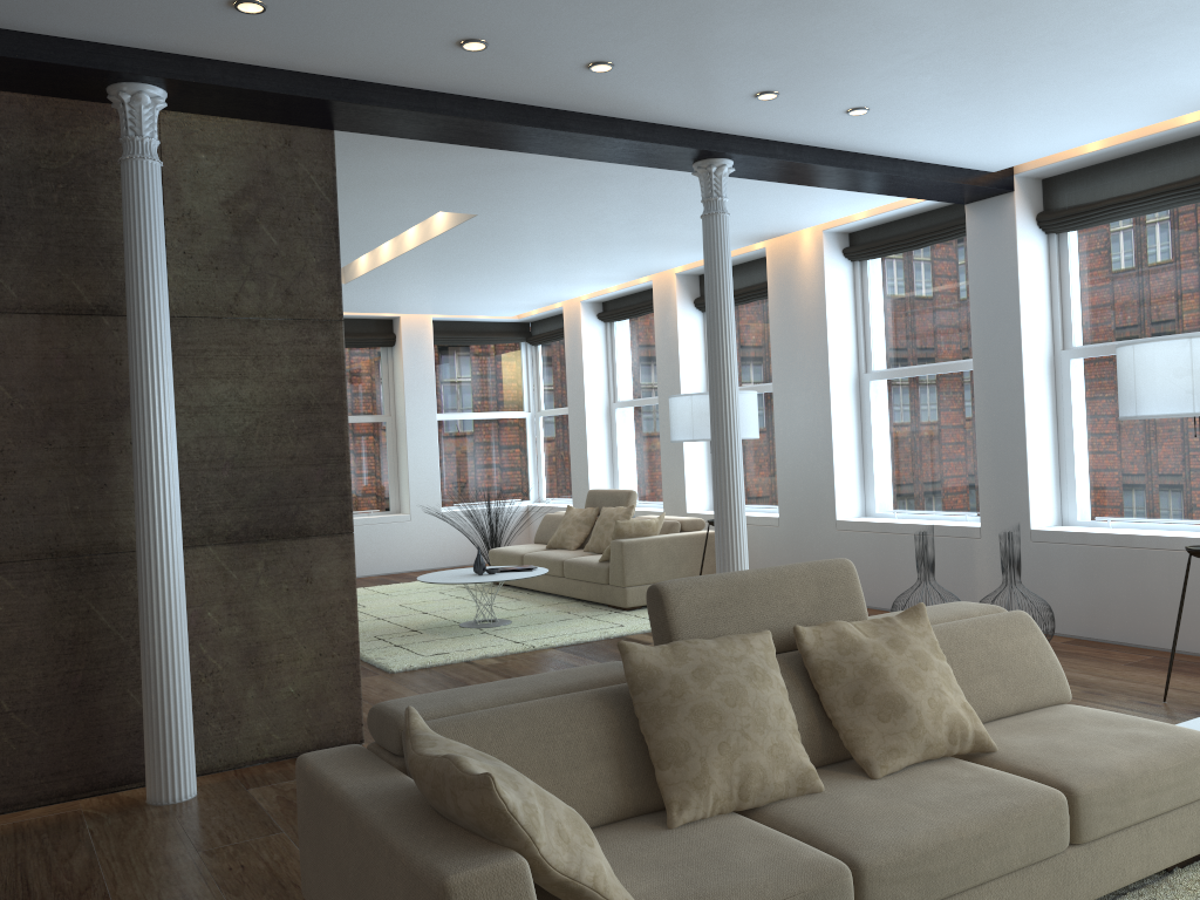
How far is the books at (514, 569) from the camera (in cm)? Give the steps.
Endpoints: (493, 570), (535, 568)
Actual size ≈ 33.6 cm
Apparent size = √((535 − 493)² + (570 − 568)²) = 42 px
Focal length ≈ 1040 px
Depth = focal length × actual size ÷ apparent size = 1040 × 33.6 ÷ 42 = 832.0 cm
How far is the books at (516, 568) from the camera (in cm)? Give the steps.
Endpoints: (489, 570), (537, 567)
Actual size ≈ 38.3 cm
Apparent size = √((537 − 489)² + (570 − 567)²) = 48 px
Depth = focal length × actual size ÷ apparent size = 1040 × 38.3 ÷ 48 = 829.8 cm
